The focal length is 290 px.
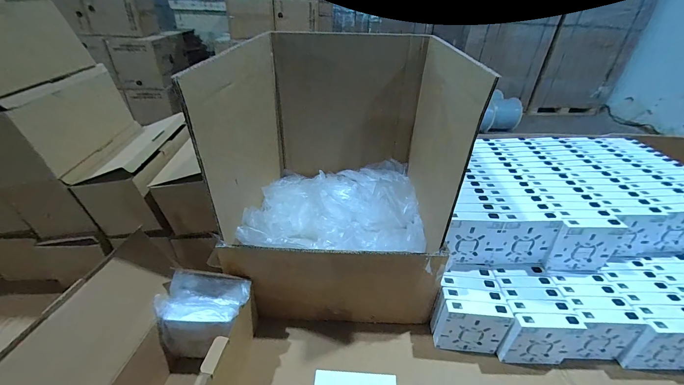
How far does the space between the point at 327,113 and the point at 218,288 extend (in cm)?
37.7

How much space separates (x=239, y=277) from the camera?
0.400 meters

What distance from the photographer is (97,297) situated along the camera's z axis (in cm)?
30.6

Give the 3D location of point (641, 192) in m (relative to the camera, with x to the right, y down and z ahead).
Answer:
(0.499, 0.000, 0.487)

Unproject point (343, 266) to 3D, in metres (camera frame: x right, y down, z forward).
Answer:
(0.002, 0.102, 0.399)

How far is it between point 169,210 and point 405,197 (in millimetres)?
387

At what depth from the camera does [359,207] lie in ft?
1.690

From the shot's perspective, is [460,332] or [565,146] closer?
[460,332]

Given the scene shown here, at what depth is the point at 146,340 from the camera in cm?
33.1

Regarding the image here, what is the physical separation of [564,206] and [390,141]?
1.040 ft

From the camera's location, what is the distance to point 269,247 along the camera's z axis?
0.383 m

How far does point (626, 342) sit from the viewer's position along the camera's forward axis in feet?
1.302

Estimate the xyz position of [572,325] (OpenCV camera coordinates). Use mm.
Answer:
(296, 171, 376)

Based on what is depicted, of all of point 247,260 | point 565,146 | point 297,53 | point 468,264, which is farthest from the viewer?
point 565,146

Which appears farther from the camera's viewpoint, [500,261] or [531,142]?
[531,142]

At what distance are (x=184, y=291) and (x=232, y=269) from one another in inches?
2.55

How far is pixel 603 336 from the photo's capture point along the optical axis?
1.302 feet

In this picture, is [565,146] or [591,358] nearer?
[591,358]

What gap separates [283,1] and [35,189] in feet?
7.581

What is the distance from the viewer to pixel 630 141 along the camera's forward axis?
2.150 ft

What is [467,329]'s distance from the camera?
40.5cm

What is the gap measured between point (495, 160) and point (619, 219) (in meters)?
0.201

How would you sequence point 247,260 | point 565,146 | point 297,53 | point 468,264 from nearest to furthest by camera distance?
1. point 247,260
2. point 468,264
3. point 297,53
4. point 565,146
